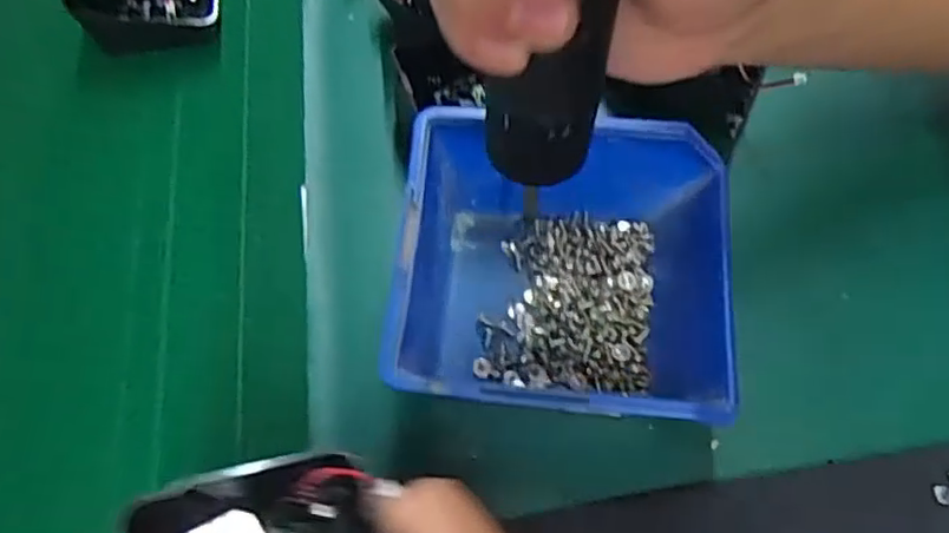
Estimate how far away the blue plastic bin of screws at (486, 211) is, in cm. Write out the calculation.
Endpoints: (394, 267), (730, 267)
Physical span ≈ 13.0 cm
Apparent span = 730 - 394 = 336 px
Focal length ≈ 740 px
Depth = focal length · physical span / apparent span = 740 · 13.0 / 336 = 28.6 cm
